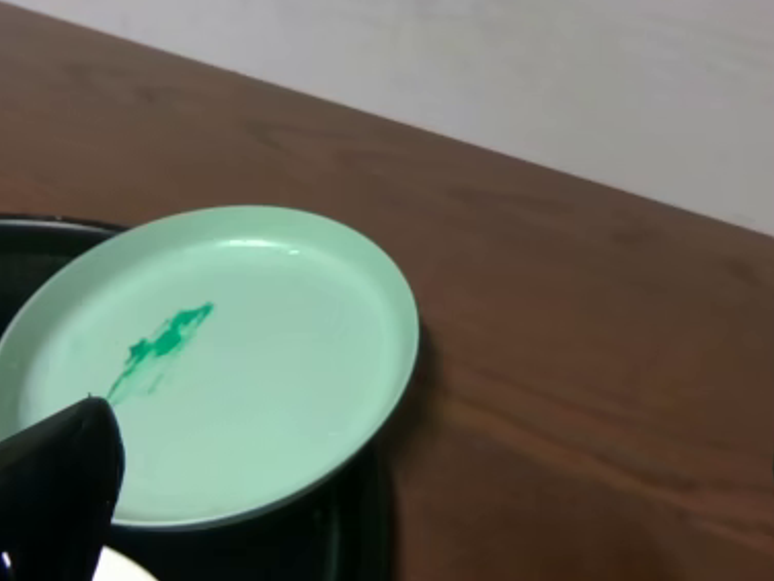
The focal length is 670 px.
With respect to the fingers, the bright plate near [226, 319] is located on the left.
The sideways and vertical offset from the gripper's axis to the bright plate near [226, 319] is 10.6 cm to the left and 11.4 cm down.
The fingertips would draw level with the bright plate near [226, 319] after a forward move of 20.6 cm.
